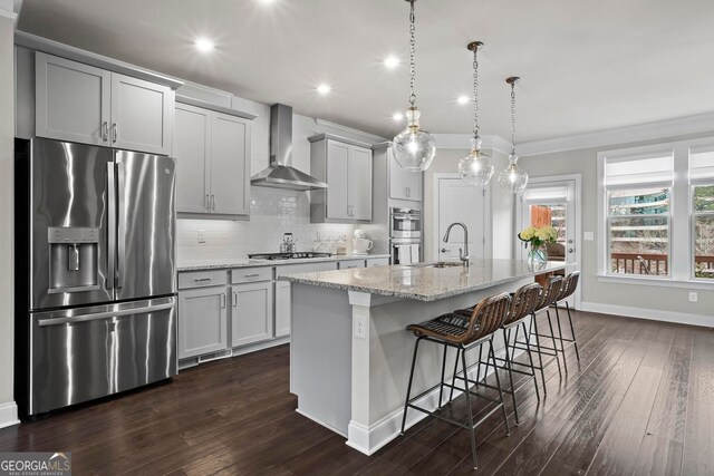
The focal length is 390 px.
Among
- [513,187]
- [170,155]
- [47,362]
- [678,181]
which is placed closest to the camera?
[47,362]

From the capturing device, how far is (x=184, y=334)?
11.1ft

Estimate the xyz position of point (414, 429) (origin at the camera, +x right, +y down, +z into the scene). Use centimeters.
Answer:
(35, 118, 237)

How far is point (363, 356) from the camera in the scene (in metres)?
2.16

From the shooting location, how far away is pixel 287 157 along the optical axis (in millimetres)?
4699

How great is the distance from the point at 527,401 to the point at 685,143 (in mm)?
4729

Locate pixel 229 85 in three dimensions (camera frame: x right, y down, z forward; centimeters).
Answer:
(-134, -160, 405)

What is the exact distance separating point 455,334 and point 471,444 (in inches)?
24.4

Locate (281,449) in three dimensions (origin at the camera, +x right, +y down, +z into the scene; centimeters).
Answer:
(-42, 119, 217)

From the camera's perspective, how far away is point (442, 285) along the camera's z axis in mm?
2166

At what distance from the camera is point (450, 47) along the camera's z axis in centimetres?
324

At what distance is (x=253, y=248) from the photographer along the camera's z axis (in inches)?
178

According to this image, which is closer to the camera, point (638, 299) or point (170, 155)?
point (170, 155)

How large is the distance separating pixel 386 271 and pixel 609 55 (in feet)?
9.01

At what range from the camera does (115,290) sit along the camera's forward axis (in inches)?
111

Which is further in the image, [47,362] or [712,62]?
[712,62]

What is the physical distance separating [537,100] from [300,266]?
11.0 feet

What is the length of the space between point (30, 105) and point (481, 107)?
4413 mm

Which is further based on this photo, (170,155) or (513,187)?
(513,187)

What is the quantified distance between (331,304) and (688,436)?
2278 mm

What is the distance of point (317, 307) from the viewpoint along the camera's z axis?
8.23 feet

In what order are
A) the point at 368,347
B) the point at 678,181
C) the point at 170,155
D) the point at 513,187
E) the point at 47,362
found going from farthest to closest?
1. the point at 678,181
2. the point at 513,187
3. the point at 170,155
4. the point at 47,362
5. the point at 368,347

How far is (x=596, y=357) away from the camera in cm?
380
